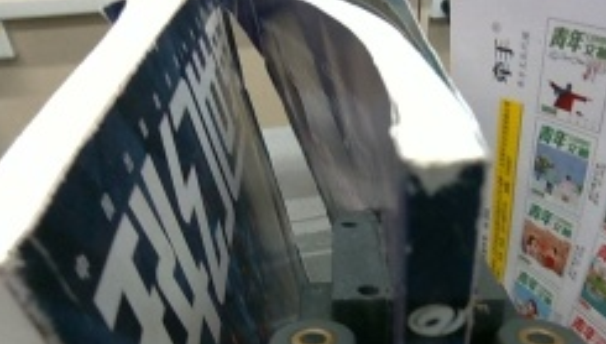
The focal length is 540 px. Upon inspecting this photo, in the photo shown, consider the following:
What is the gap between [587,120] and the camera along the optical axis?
0.571 ft

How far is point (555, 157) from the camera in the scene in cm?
19.1

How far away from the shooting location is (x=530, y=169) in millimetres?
203

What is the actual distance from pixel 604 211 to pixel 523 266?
0.06m

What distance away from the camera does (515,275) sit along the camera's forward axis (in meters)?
0.23

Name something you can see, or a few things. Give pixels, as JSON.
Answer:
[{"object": "dark blue science-fiction magazine", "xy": [411, 290]}]

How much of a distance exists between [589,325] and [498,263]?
0.05m

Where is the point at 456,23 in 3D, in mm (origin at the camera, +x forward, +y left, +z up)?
(204, -59, 56)

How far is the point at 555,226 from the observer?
20.2 cm

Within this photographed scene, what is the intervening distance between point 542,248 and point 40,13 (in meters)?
1.29

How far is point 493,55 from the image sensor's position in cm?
19.7

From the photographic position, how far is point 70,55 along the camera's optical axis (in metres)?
1.32

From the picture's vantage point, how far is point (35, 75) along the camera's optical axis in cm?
133.0

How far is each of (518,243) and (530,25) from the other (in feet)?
0.31

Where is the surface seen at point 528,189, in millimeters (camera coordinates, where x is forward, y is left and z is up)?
(208, -91, -7)
